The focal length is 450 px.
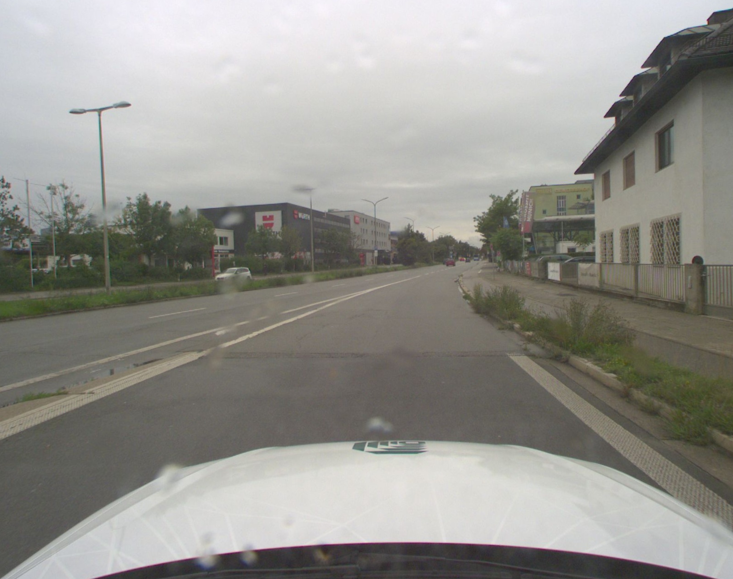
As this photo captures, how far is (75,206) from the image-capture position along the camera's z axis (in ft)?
127

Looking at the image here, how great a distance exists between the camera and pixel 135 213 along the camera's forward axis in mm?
46750

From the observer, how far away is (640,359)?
222 inches

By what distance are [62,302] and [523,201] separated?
40.7 metres

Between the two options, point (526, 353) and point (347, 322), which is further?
point (347, 322)

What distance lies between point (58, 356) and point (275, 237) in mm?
60093

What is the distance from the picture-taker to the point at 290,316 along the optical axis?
14255mm

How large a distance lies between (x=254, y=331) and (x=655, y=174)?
14.8 m

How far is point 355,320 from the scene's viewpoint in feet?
41.8

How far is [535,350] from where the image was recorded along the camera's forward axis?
7.76 m

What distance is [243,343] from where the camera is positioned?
941cm

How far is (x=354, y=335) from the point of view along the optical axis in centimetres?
1011

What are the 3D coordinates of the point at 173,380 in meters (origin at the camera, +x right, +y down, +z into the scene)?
(-2.63, 1.23, 6.30)

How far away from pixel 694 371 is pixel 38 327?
14486mm

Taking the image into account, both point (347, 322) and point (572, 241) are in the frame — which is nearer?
point (347, 322)

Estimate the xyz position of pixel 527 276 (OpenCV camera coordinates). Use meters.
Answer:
(11.66, -0.97, 31.59)

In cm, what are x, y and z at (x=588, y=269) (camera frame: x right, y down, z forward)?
(907, -79, 1777)

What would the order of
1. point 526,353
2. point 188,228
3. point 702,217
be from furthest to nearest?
point 188,228, point 702,217, point 526,353

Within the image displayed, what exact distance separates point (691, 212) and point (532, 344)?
8.43 m

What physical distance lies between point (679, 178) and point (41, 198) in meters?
42.8

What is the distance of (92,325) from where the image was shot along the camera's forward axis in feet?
42.3

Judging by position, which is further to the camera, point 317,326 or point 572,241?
point 572,241

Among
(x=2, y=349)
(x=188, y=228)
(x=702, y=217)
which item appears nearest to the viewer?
(x=2, y=349)
